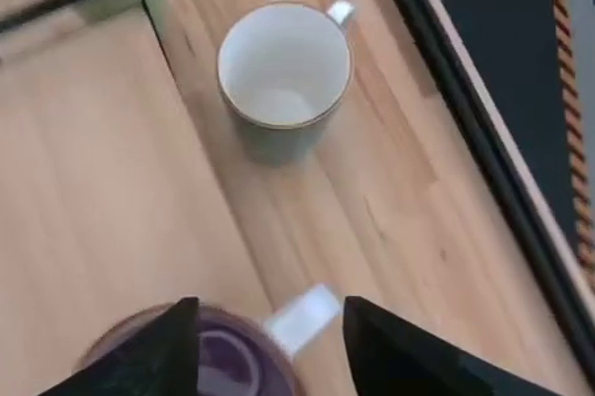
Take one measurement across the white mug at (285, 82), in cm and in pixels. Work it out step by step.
Real size: about 8.7 cm
Edge pixels: (219, 82), (348, 82)
Apparent size = 348 - 219 = 129 px
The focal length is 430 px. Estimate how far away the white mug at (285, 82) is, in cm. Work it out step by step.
Distance from the camera = focal length * real size / apparent size = 430 * 8.7 / 129 = 29.0 cm
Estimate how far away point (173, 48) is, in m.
0.422
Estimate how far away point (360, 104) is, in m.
0.406
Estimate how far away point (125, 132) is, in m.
0.259
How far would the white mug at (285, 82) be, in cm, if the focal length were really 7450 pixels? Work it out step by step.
Distance from the camera = focal length * real size / apparent size = 7450 * 8.7 / 129 = 502.4 cm
